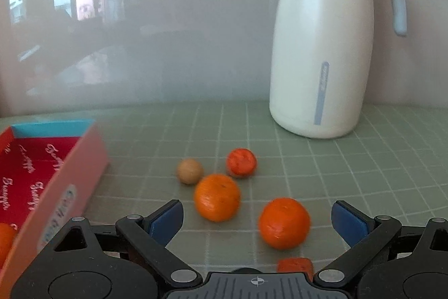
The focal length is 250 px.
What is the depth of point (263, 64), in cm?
39.1
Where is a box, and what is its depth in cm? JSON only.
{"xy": [45, 169], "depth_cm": 23.6}
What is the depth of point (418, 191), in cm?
23.4
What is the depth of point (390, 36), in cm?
36.4
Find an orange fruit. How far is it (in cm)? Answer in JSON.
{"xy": [217, 195], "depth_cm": 19.1}
